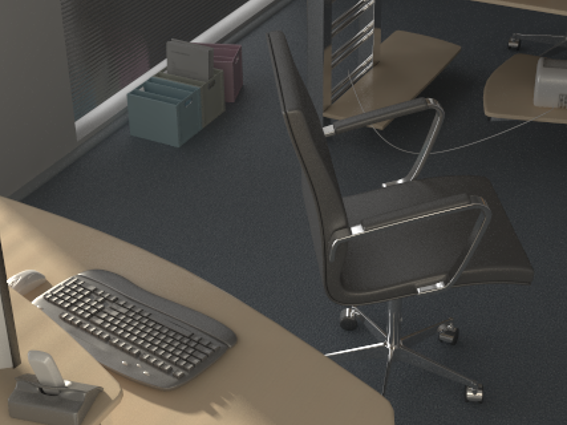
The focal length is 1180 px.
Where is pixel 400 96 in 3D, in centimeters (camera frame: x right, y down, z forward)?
(47, -48, 488)

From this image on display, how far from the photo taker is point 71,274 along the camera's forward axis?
2.80 metres

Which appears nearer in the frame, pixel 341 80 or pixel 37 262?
pixel 37 262

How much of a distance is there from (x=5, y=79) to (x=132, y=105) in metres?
0.69

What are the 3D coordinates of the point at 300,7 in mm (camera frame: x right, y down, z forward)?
(86, -1053, 6069)

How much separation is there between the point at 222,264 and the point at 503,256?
1230mm

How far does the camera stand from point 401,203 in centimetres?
344

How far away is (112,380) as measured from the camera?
2234 millimetres

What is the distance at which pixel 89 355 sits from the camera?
2.30 metres

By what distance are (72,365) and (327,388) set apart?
54 centimetres

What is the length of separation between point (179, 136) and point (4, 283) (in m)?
2.76

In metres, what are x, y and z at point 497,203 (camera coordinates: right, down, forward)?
(0.60, -0.02, 3.42)

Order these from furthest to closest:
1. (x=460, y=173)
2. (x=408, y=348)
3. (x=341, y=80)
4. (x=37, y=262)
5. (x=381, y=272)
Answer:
(x=341, y=80), (x=460, y=173), (x=408, y=348), (x=381, y=272), (x=37, y=262)

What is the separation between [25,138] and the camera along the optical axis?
14.7 feet

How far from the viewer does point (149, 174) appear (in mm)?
4655

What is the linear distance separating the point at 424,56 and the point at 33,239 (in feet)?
8.82

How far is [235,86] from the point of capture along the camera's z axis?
17.0 feet

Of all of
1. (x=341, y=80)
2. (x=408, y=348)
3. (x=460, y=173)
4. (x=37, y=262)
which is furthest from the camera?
(x=341, y=80)

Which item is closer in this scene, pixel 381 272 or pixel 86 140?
pixel 381 272

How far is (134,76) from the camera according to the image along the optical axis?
5.18 m

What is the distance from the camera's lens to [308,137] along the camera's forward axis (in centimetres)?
287

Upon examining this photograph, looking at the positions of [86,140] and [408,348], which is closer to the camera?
[408,348]

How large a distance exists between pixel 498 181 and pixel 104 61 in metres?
1.70
